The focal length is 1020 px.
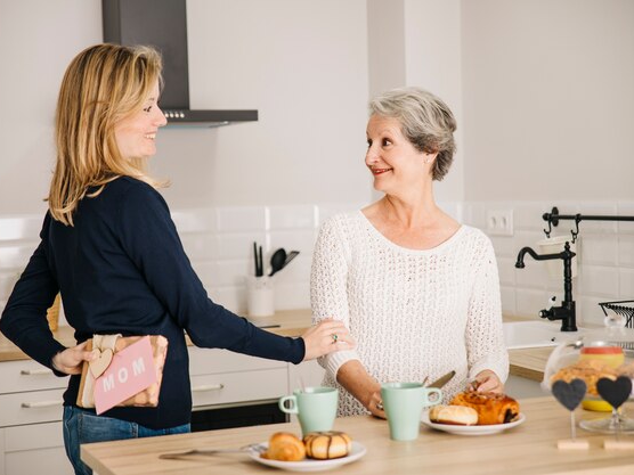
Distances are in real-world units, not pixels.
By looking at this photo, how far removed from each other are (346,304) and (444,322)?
24 centimetres

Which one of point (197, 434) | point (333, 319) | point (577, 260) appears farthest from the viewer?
point (577, 260)

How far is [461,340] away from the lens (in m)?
2.48

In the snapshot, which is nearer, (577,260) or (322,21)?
(577,260)

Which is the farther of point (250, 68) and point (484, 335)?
point (250, 68)

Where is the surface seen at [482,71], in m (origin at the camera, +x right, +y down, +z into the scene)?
(0.69, -0.69, 4.24)

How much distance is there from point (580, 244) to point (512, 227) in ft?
1.52

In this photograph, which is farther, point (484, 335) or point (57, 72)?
point (57, 72)

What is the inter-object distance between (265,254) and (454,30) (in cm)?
126

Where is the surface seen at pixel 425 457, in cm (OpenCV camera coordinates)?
(18, 36, 168)

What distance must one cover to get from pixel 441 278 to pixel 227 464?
93 centimetres

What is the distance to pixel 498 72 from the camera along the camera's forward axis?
4126mm

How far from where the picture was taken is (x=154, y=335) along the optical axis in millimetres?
1974

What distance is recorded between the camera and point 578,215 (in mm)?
3547

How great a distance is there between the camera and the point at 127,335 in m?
1.99

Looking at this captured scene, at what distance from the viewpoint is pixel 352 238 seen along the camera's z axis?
2453 millimetres

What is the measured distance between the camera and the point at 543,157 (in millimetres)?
3848

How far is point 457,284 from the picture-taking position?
2.44m

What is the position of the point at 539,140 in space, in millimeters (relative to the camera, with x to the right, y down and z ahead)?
(842, -366, 3865)

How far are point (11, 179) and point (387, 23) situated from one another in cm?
170

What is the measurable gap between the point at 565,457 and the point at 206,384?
7.19ft

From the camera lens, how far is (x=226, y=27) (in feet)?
14.1

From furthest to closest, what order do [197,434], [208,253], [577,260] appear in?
[208,253]
[577,260]
[197,434]
